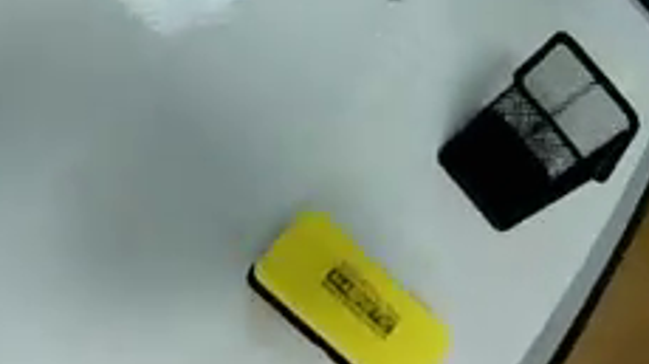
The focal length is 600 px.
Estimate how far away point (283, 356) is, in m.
0.31
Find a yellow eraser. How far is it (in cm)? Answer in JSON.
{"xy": [314, 275], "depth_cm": 30.5}
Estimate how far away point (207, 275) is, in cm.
31.8
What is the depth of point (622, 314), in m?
1.33
